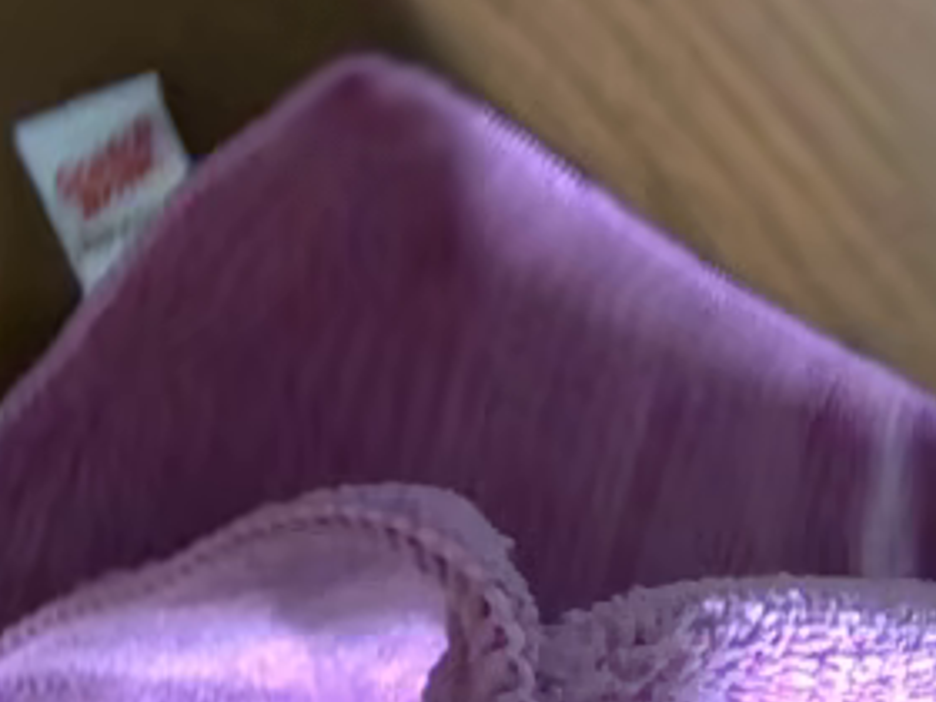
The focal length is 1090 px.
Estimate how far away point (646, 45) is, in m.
0.227
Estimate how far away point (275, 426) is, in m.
0.176
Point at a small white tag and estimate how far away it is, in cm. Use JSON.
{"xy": [101, 148], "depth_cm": 15.3}
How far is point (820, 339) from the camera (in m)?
0.284
